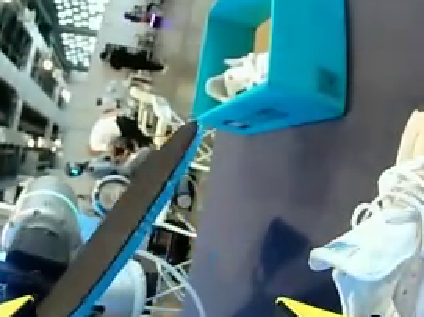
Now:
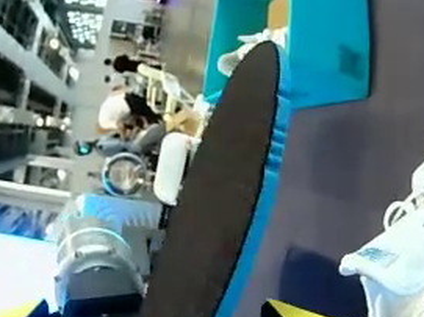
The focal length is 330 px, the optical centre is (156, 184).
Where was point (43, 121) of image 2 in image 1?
[34, 142]
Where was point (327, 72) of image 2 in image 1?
[305, 92]
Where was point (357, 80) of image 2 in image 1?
[334, 99]
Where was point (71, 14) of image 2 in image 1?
[64, 36]
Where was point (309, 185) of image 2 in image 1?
[290, 199]
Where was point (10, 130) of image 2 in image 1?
[1, 150]
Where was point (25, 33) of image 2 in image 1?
[19, 53]
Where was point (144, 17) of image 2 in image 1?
[137, 41]
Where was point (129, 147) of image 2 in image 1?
[119, 170]
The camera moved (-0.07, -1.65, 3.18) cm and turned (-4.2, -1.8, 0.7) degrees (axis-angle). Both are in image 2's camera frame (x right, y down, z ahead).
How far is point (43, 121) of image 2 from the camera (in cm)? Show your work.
Match in image 1: (34, 142)
Lens distortion: too large to triangulate
Depth ~ 791.0 cm
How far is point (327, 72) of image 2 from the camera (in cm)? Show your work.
Match in image 1: (305, 92)
Lens distortion: too large to triangulate
Depth ~ 35.8 cm
